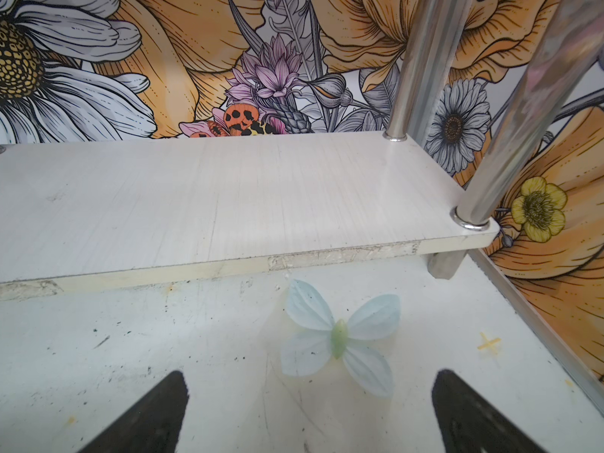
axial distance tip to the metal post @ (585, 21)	11cm
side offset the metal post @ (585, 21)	Right: 14cm
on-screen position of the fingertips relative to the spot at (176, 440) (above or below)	Above
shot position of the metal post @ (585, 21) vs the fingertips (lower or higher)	Higher
